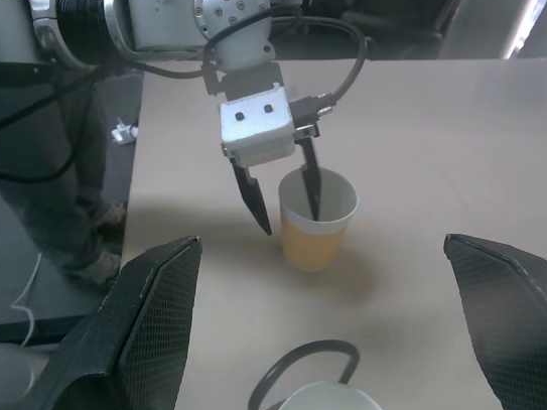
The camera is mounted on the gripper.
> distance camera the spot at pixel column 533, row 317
~6.7 centimeters
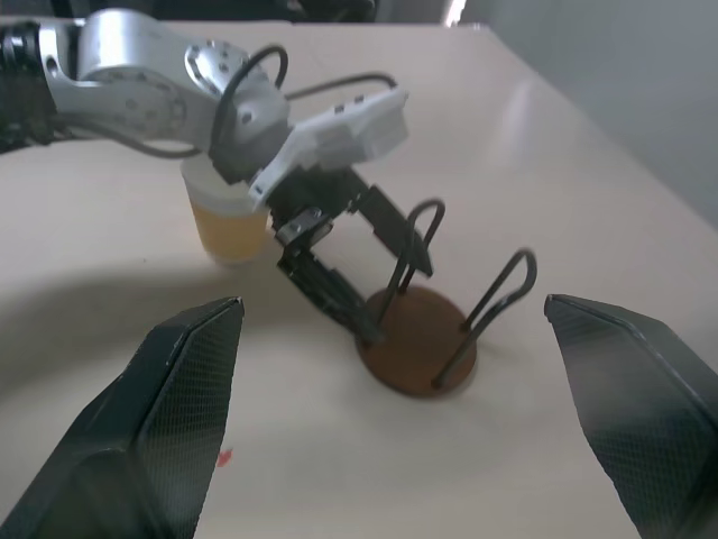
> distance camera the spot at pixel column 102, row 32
~24.1 centimeters
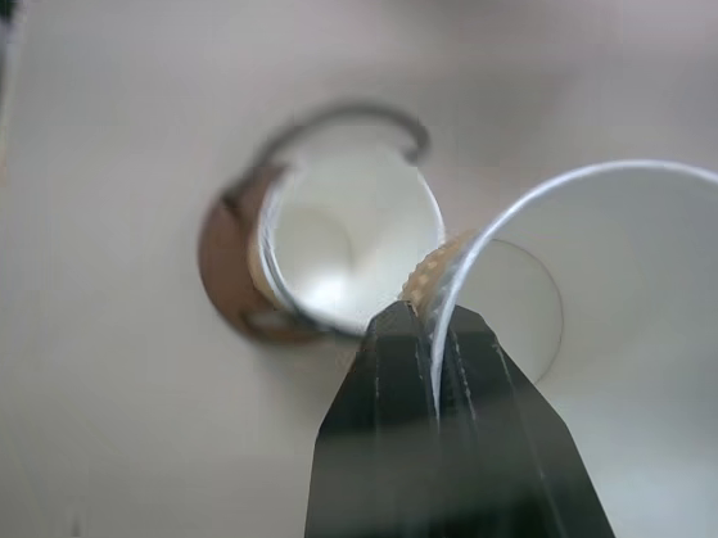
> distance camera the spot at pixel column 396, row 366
~6.8 centimeters
